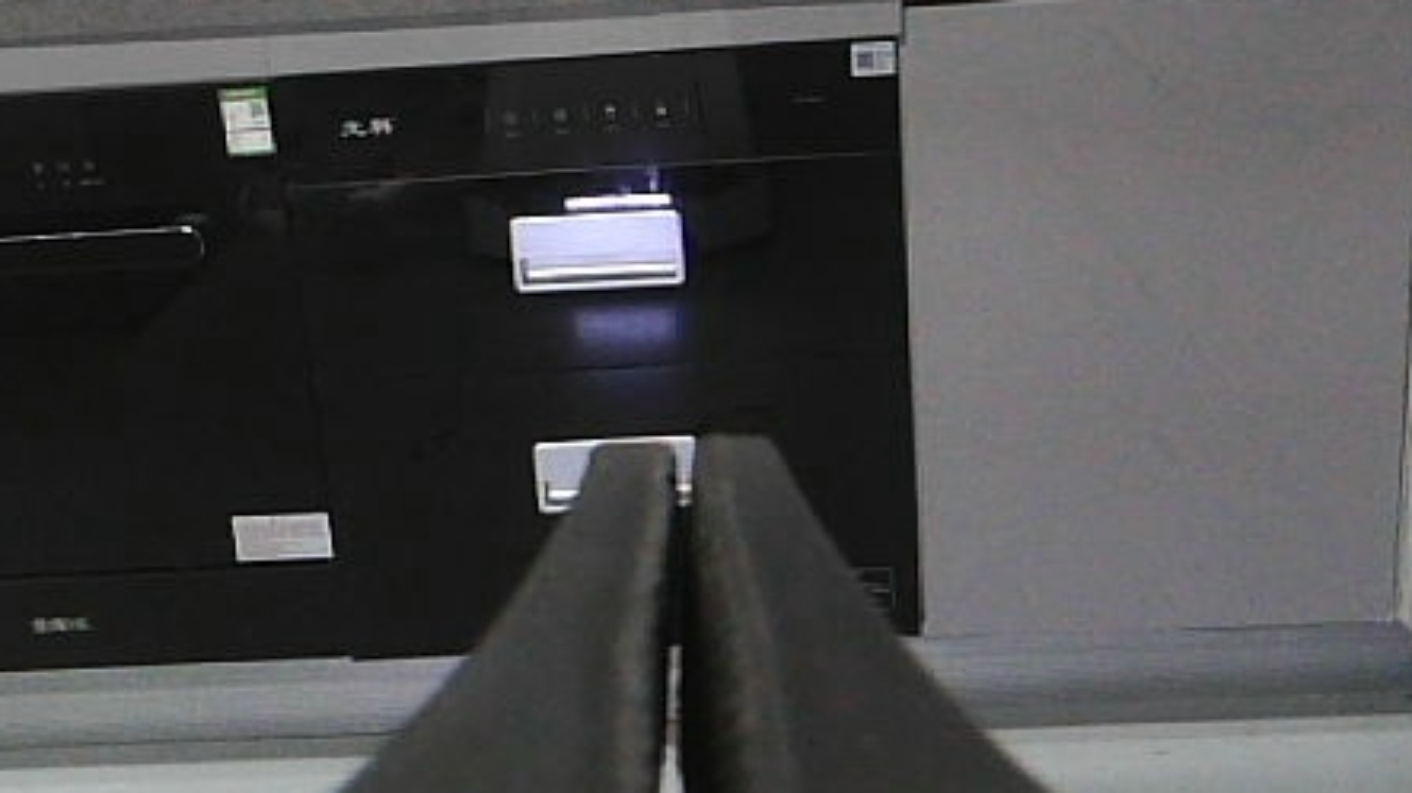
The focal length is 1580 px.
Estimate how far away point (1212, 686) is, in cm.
162.4
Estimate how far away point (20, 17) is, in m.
1.46
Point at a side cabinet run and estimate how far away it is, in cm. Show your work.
Position in the image: (1164, 179)
Opposite edges: (914, 316), (1408, 298)
Size in the image = sqrt((1408 - 914)^2 + (316 - 298)^2) = 494 px
True size ≈ 45.6 cm
Distance from the camera = focal length * true size / size in the image = 1580 * 45.6 / 494 = 145.8 cm
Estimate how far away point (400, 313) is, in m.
1.53
